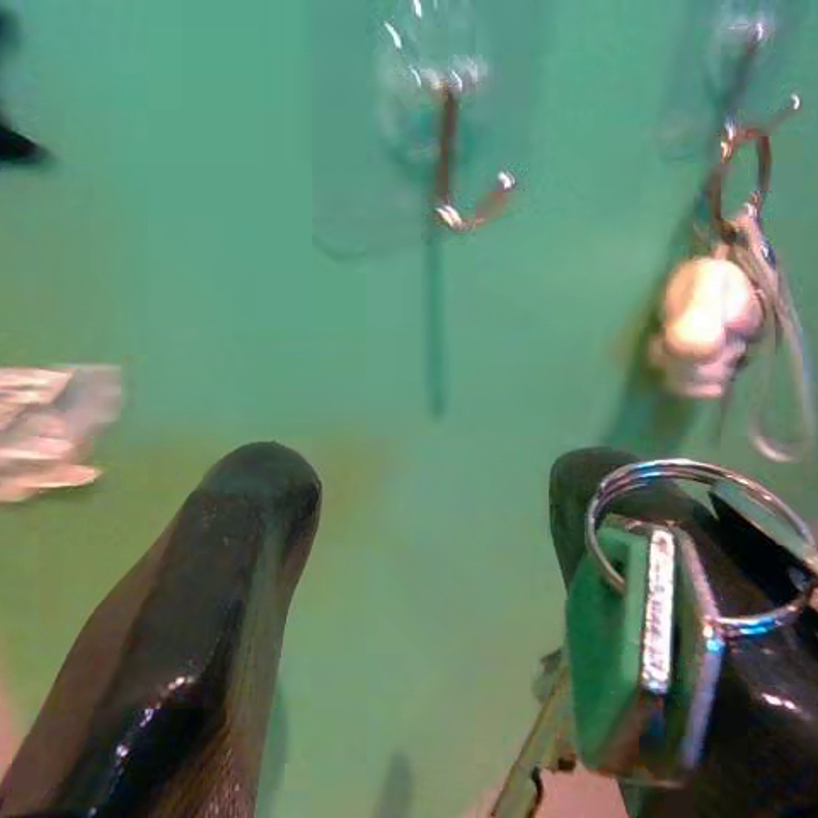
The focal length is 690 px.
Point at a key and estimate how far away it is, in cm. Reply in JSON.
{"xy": [617, 631], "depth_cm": 6.5}
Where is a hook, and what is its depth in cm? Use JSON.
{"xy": [493, 203], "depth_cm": 14.0}
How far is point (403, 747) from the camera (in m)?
0.246
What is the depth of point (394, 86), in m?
0.115
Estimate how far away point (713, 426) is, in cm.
25.7
